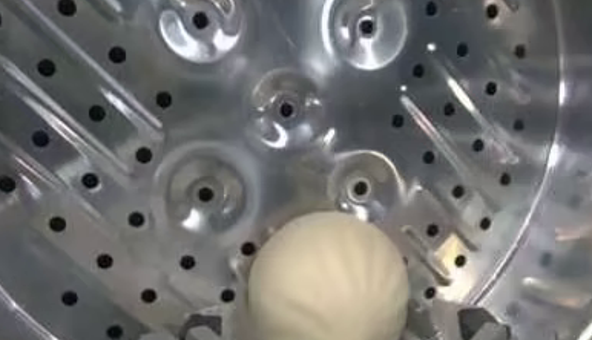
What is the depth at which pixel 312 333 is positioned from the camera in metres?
0.214

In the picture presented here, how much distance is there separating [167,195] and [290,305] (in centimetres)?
7.2

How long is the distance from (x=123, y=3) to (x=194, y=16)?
2.7 centimetres

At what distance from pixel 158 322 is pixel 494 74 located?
20.4 centimetres

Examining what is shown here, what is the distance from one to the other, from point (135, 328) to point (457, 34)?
20.3cm

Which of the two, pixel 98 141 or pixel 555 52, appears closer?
pixel 98 141

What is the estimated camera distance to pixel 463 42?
24.2cm

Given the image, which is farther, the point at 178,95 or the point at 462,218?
the point at 462,218

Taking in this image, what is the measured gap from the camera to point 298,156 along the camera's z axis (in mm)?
232

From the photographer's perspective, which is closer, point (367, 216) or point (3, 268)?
point (3, 268)

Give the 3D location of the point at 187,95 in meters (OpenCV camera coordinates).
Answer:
(-0.045, -0.031, 0.215)

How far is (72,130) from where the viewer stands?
20.7 centimetres

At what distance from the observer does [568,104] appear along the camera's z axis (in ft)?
0.817

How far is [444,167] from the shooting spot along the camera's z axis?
0.250 m

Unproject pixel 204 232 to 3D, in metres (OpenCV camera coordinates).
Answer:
(-0.041, 0.028, 0.227)

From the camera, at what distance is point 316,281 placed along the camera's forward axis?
8.61 inches

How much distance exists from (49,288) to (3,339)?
0.026 metres

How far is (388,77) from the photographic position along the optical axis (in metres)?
0.236

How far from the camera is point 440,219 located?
25.4 centimetres

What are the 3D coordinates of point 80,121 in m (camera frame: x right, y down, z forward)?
(-0.086, -0.019, 0.207)

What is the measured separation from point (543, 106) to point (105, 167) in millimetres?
212
